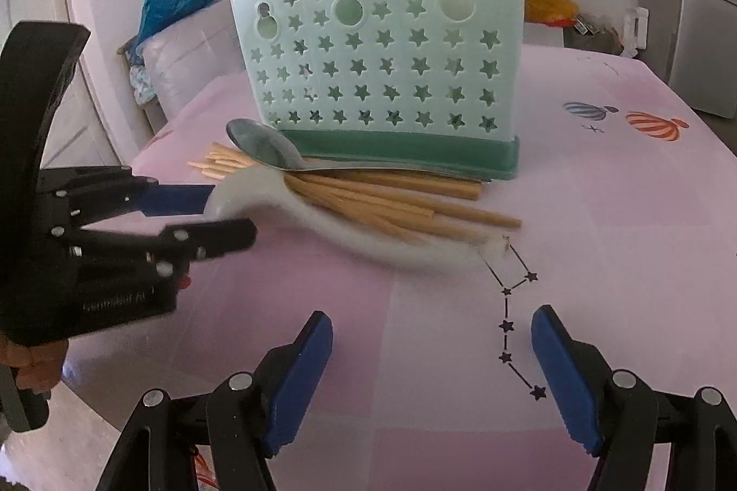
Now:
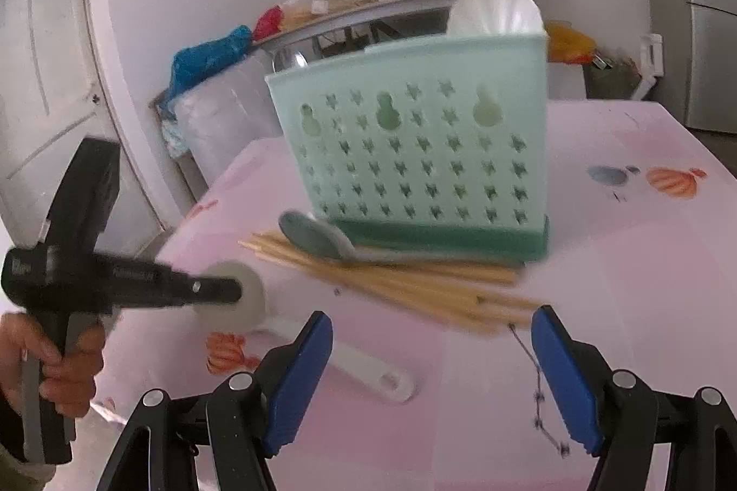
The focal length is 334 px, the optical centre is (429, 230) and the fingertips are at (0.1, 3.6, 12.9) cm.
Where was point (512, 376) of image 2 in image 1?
[473, 298]
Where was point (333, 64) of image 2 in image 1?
out of view
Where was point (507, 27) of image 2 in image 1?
out of view
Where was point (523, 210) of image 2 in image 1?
[492, 117]
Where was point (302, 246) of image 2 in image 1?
[247, 152]
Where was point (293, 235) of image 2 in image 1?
[239, 142]
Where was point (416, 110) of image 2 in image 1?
[379, 1]
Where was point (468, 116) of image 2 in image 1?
[436, 7]
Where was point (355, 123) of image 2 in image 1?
[313, 19]
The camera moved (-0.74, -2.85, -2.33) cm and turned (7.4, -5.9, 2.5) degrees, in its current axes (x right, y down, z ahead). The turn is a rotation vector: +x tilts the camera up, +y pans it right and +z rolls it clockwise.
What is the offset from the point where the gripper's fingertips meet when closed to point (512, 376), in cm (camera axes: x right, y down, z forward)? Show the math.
In image 1: (473, 298)
Lens distortion: too large to triangulate
Estimated depth ≈ 15.1 cm
Right of the camera ≈ 4.1 cm
Down from the camera ≈ 7.2 cm
Offset = (right, down, depth) - fingertips = (4.1, 7.2, 15.1) - (0.1, 3.6, 12.9) = (4.0, 3.6, 2.2) cm
Would the fingertips close on that exact spot? no
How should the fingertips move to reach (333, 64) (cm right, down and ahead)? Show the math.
In image 1: out of view, so can't triangulate
Estimated depth ≈ 16.9 cm
Right of the camera ≈ -5.5 cm
Down from the camera ≈ -9.6 cm
Offset = (right, down, depth) - fingertips = (-5.5, -9.6, 16.9) - (0.1, 3.6, 12.9) = (-5.6, -13.2, 4.0) cm
Would the fingertips close on that exact spot? no
